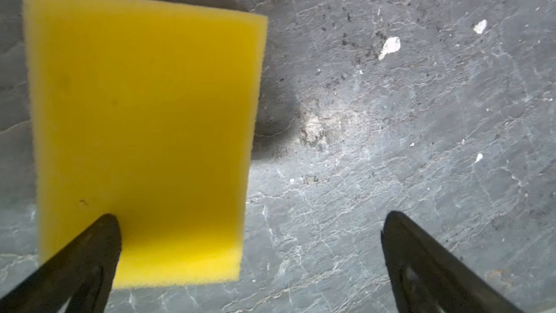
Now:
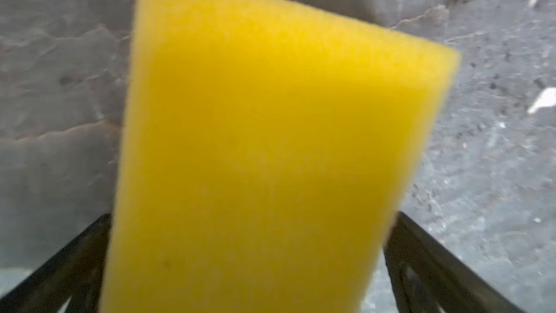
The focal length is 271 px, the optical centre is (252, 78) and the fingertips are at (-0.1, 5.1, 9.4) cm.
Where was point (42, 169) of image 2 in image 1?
out of view
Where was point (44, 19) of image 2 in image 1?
out of view
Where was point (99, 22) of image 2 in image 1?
[18, 40]
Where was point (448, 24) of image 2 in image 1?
[295, 1]
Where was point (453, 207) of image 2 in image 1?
[340, 144]
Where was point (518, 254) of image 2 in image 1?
[405, 176]
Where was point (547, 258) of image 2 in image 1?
[430, 175]
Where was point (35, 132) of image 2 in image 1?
out of view
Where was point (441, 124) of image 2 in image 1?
[311, 79]
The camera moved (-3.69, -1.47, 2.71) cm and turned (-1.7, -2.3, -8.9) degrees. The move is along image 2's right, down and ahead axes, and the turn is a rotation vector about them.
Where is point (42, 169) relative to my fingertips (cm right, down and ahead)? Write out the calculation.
In image 1: out of view, so can't triangulate
Depth ≈ 8.8 cm
Right of the camera ≈ -6.9 cm
Down from the camera ≈ 2.8 cm
Offset = (right, down, depth) - fingertips = (-6.9, 2.8, 8.8) - (-0.1, 5.1, 9.4) = (-6.8, -2.3, -0.6) cm
Between the fingers? no
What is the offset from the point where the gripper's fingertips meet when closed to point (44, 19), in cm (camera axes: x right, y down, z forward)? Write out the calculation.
In image 1: out of view, so can't triangulate
Depth ≈ 7.7 cm
Right of the camera ≈ -5.9 cm
Down from the camera ≈ -1.5 cm
Offset = (right, down, depth) - fingertips = (-5.9, -1.5, 7.7) - (-0.1, 5.1, 9.4) = (-5.8, -6.6, -1.7) cm
Between the fingers? no
